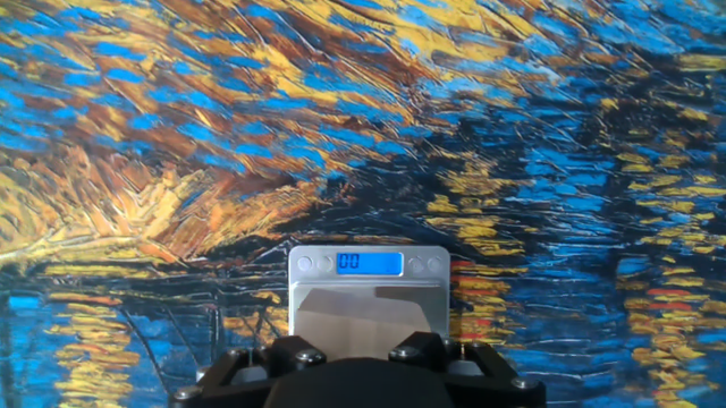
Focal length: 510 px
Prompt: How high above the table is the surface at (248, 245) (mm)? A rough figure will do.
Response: 0 millimeters

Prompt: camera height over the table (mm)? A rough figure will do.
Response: 333 millimeters

